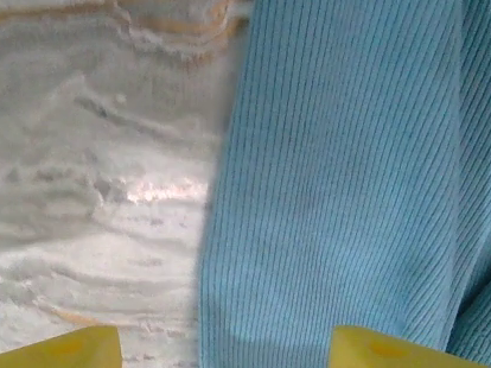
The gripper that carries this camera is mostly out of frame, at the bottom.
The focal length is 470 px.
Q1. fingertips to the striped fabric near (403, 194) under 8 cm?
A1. yes

